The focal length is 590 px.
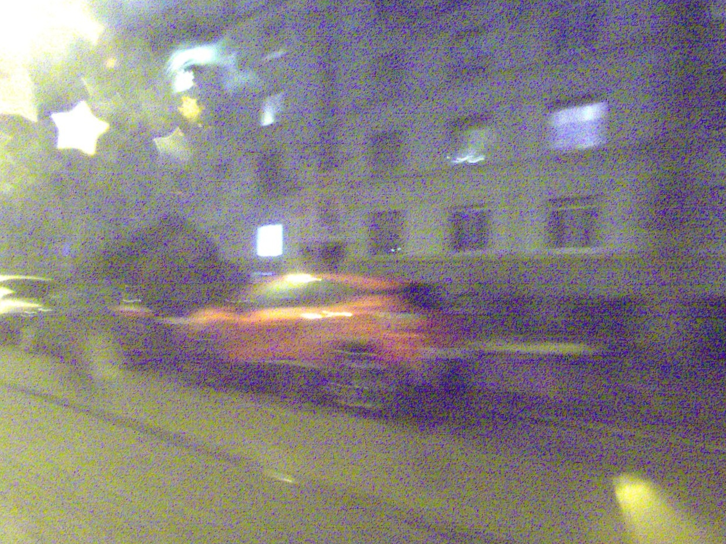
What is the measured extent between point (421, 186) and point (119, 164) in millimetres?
23416

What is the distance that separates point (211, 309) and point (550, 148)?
13.9m

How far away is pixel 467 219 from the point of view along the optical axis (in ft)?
68.1

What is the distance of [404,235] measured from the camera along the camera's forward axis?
21.8 m

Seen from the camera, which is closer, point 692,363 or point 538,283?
point 692,363

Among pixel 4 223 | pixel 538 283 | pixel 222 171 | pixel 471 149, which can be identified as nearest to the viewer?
pixel 538 283

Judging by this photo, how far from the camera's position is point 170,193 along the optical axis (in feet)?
105

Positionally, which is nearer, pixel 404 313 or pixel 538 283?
pixel 404 313

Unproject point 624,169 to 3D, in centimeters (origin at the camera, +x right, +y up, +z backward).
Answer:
(749, 287, -1699)

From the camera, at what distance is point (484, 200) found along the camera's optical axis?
19788mm

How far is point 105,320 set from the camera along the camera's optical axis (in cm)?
949

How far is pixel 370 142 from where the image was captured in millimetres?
23084

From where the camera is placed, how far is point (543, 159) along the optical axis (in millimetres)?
18499

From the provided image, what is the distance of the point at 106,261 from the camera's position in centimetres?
2791

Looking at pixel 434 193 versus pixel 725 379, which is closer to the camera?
pixel 725 379

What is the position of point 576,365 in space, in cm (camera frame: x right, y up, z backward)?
(351, -149, -977)

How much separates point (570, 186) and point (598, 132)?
5.72 ft

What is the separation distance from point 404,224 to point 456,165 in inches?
111

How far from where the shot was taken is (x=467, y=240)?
2061 cm

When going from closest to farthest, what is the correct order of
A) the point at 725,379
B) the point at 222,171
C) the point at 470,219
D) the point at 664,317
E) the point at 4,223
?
the point at 725,379 < the point at 664,317 < the point at 470,219 < the point at 222,171 < the point at 4,223

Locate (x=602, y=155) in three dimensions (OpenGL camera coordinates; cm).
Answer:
(705, 335, -1738)

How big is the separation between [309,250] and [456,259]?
744 centimetres

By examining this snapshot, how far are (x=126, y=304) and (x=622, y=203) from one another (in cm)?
1382
